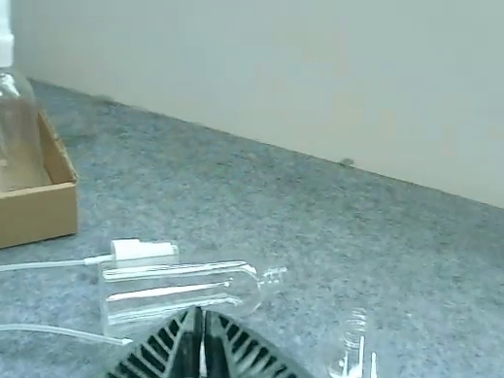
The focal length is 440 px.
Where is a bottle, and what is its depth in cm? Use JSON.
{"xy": [141, 295], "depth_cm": 26.8}
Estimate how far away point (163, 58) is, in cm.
43.9
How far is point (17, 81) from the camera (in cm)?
26.4
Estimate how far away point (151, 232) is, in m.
0.316
